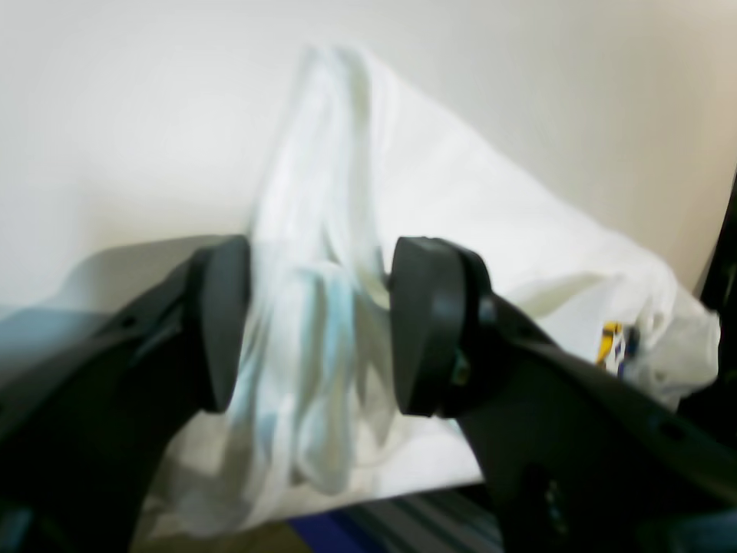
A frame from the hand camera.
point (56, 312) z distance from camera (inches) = 3.5
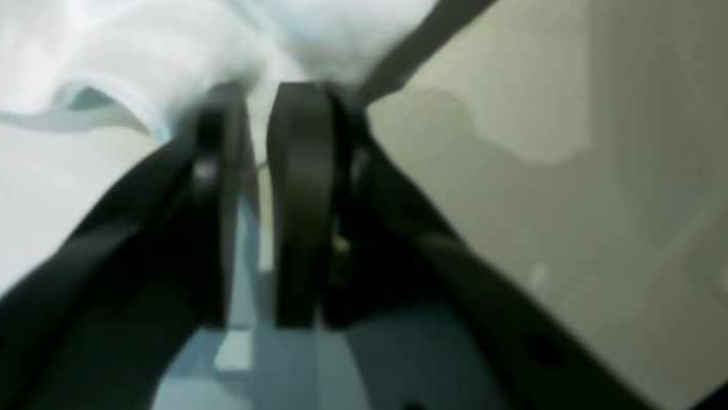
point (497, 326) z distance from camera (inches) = 2.7
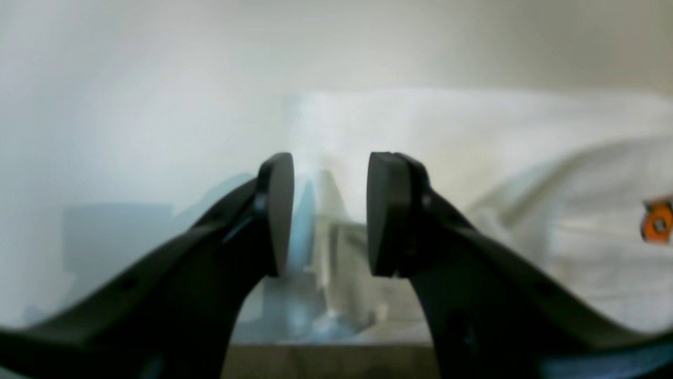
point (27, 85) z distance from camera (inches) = 5.4
